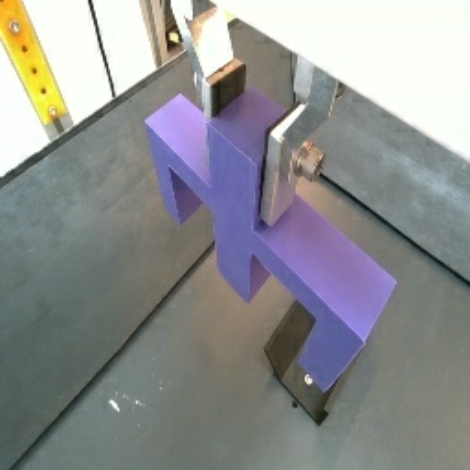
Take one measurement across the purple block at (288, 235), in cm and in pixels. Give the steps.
Real span ≈ 16.5 cm
Edge pixels: (173, 99), (369, 330)
Apparent span = √((369 - 173)² + (330 - 99)²) = 303 px
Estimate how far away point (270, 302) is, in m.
0.411
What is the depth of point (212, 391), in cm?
35.7
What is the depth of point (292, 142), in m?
0.116
